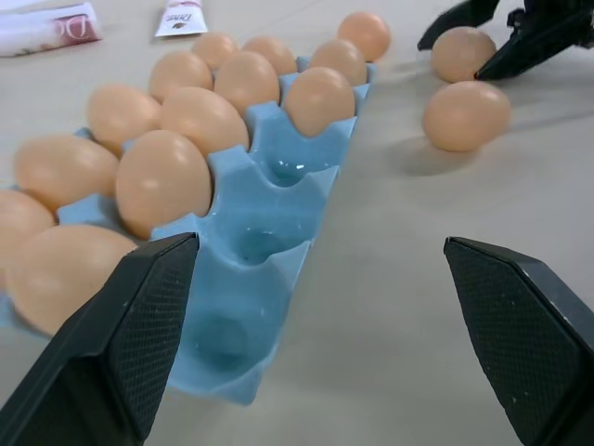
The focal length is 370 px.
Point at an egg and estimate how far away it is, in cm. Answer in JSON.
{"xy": [320, 98], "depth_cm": 20.9}
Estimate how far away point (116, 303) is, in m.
0.06
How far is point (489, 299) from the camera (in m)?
0.08
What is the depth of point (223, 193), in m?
0.16
